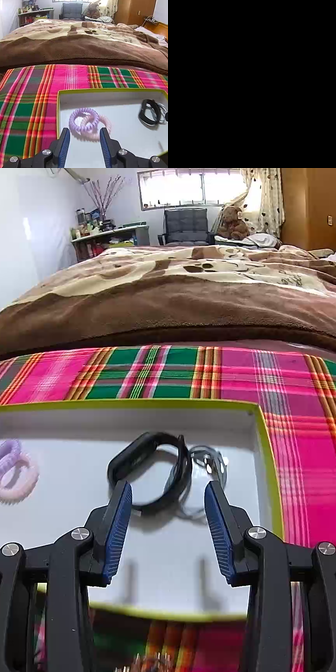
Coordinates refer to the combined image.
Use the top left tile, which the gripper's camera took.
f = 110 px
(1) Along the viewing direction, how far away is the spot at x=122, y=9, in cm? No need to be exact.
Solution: 193cm
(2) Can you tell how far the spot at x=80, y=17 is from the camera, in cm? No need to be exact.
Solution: 220cm
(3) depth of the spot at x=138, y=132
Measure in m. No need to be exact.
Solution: 0.18m
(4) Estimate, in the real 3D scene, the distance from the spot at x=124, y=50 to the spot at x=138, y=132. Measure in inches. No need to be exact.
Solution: 25in
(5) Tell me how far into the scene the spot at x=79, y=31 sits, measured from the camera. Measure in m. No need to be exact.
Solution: 0.88m
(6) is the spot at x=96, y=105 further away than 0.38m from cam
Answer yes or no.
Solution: no
